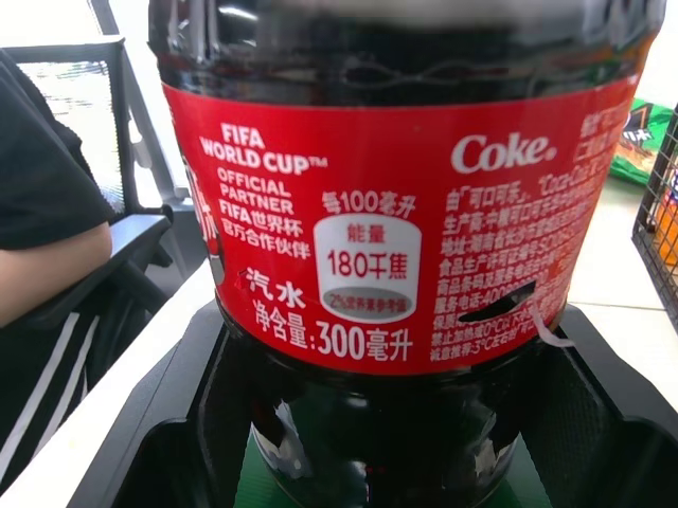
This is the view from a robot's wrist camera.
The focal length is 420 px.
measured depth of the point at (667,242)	11 in
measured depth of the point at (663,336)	9 in
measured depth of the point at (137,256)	24 in
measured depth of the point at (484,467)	3 in
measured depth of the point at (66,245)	18 in
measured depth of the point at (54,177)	16 in
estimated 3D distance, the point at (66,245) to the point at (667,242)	21 in
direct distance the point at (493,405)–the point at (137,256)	25 in
